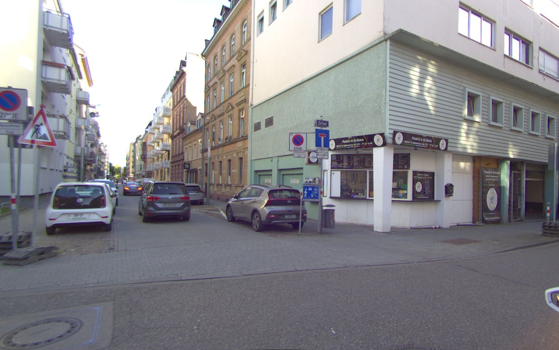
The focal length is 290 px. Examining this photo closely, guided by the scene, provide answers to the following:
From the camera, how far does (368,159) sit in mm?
11450

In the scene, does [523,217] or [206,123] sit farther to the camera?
[206,123]

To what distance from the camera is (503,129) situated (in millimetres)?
13408

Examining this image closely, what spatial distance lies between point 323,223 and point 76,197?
7384 millimetres

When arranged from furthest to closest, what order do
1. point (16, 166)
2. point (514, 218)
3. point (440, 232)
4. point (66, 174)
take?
point (66, 174) → point (514, 218) → point (16, 166) → point (440, 232)

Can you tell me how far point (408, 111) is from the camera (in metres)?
10.0

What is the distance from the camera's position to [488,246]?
7.59 metres

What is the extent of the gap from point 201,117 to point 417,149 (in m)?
25.0

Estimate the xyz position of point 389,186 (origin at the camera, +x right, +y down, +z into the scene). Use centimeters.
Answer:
(424, 36, 1127)

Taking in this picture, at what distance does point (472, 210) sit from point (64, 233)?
15671 mm

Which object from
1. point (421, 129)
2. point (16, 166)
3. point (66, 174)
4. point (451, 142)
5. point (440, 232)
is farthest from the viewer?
point (66, 174)

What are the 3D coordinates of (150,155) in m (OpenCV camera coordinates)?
(-29.58, -4.65, 64.85)

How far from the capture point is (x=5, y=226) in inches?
362

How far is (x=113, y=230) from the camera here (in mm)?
8868

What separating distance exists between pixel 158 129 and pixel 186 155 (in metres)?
21.5

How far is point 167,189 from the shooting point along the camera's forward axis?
10853mm

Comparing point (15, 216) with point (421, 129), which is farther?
point (15, 216)

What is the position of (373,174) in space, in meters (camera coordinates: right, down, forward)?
(3.18, -0.09, 9.98)

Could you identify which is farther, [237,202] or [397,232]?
[237,202]

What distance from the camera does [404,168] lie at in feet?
36.2

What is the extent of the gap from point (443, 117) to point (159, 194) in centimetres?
1115

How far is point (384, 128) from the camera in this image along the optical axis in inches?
378

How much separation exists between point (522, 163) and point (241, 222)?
51.2 ft
